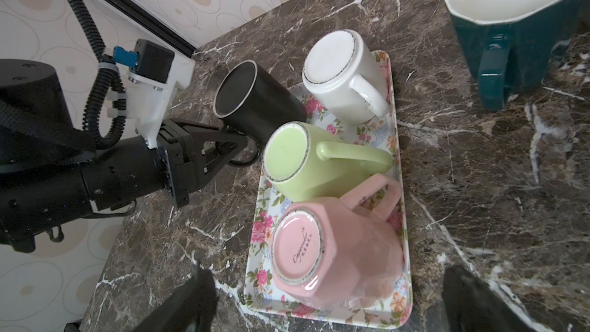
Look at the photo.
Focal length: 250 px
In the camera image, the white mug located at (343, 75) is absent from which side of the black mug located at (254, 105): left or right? Left.
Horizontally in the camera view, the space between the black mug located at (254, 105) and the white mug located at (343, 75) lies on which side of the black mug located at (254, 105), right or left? Right.
